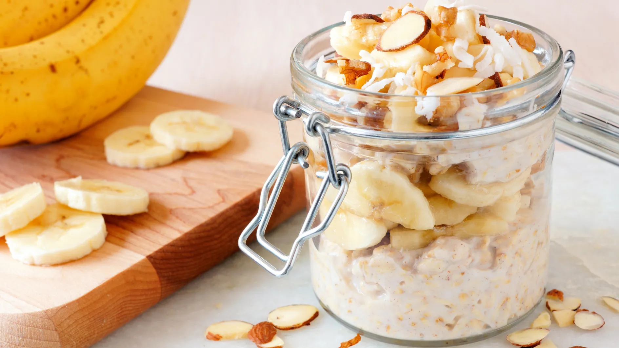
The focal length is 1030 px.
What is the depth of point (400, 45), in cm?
30.9
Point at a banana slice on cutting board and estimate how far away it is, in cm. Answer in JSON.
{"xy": [57, 237], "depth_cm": 37.3}
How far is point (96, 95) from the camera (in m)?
0.462
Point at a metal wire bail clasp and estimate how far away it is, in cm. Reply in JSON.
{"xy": [278, 180], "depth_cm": 31.4}
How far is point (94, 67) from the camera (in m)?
0.451
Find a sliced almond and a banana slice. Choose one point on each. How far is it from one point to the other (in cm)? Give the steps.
Sliced almond: pixel (452, 85), depth ≈ 30.3 cm
Banana slice: pixel (475, 191), depth ≈ 30.8 cm
Offset across the image ≈ 3.2 cm
Depth offset = 30.8 − 30.3 = 0.5 cm
Distance = √(offset across the image² + depth offset²) = √(3.2² + 0.5²) = 3.2 cm
